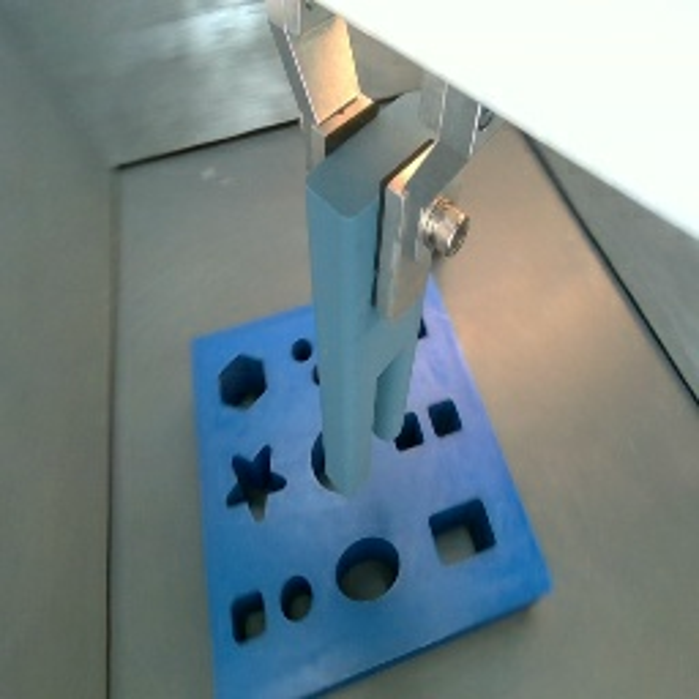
<question>If you stretched a string from the spot at (241, 178) straight to the spot at (154, 558), how long would it be in mm?</question>
<answer>357 millimeters</answer>
<question>how far is the spot at (561, 618) from the spot at (552, 258) in real life
(Unit: mm)</question>
<answer>287 millimeters</answer>
<question>Tell me the distance between the spot at (525, 596) and the spot at (673, 457). (Unit: mm)</question>
<answer>201 millimeters</answer>
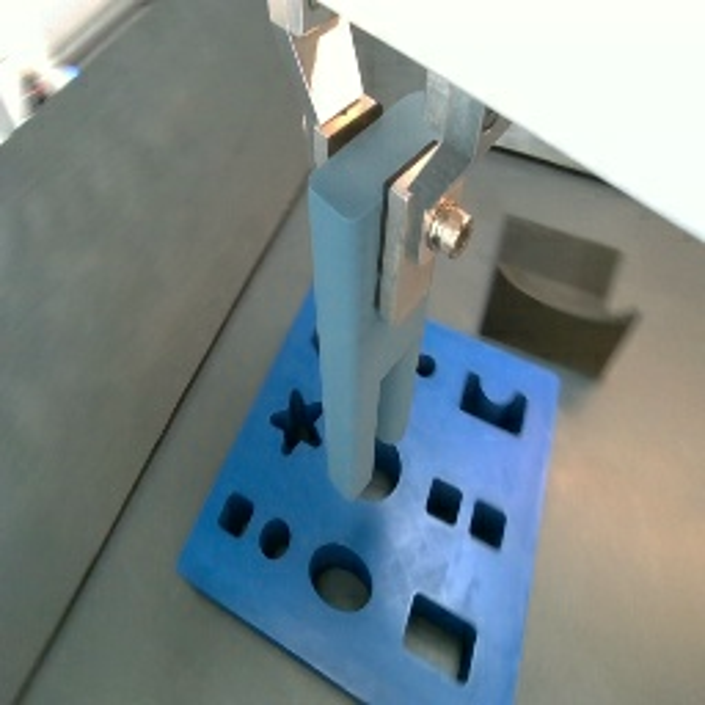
<question>If you stretched a string from the spot at (238, 119) straight to the spot at (433, 563), how long would it be in mm?</question>
<answer>402 millimeters</answer>
<question>how far is the spot at (254, 122) from the spot at (155, 227) in real life
(Unit: mm)</question>
<answer>161 millimeters</answer>
<question>Tell me the distance between the spot at (673, 483) and the spot at (565, 623). (Unit: mm)</question>
<answer>140 millimeters</answer>
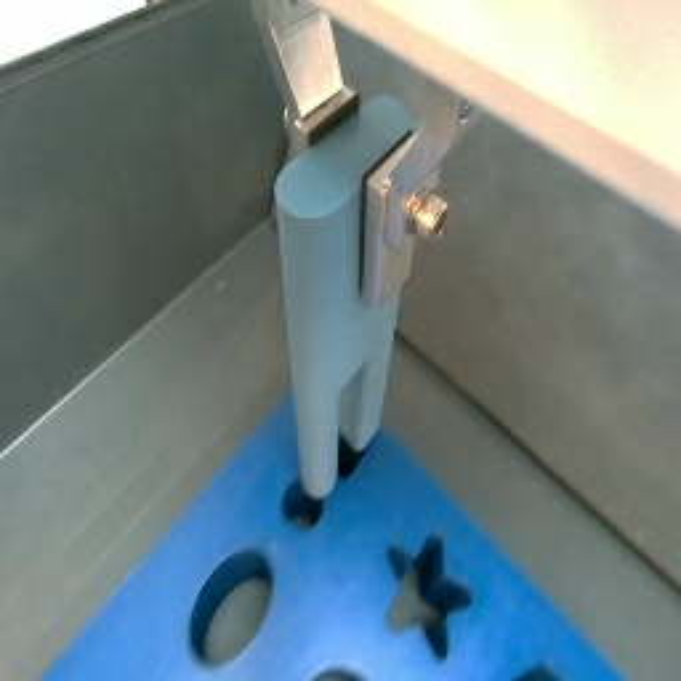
<question>If you stretched a string from the spot at (536, 650) straight to the spot at (541, 538), how long would it be in mm?</question>
<answer>88 millimeters</answer>
<question>how far is the spot at (102, 520) from the spot at (270, 171) in real life
(Unit: mm)</question>
<answer>252 millimeters</answer>
<question>Tell me the distance between the spot at (192, 472) and the spot at (51, 67). (Unit: mm)</question>
<answer>199 millimeters</answer>
